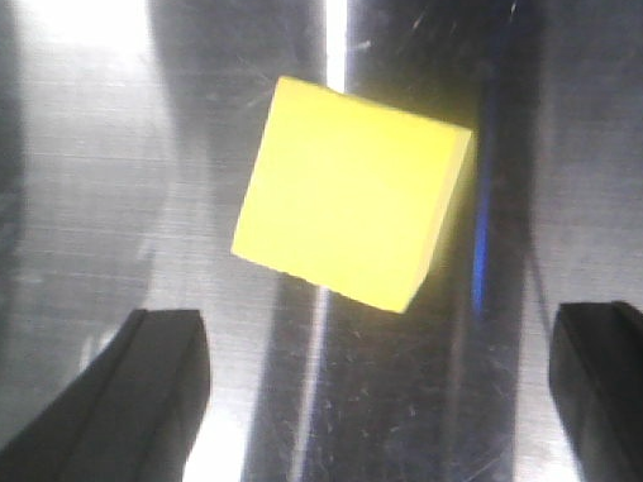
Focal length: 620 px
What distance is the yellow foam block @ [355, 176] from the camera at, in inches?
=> 7.5 inches
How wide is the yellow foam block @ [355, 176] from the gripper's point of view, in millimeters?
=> 61 millimeters
